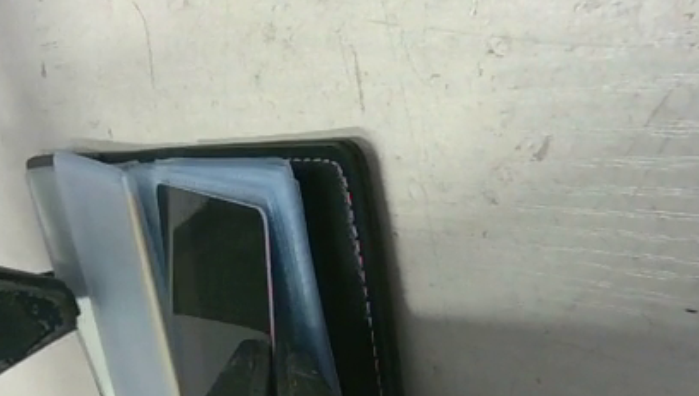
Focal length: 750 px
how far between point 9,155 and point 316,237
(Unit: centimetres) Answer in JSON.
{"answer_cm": 17.6}
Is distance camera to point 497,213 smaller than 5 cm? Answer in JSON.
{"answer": false}
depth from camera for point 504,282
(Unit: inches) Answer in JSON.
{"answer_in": 4.8}
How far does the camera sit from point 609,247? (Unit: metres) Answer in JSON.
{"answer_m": 0.106}
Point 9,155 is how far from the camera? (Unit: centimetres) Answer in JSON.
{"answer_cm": 26.8}
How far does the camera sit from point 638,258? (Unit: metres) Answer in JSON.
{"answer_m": 0.103}
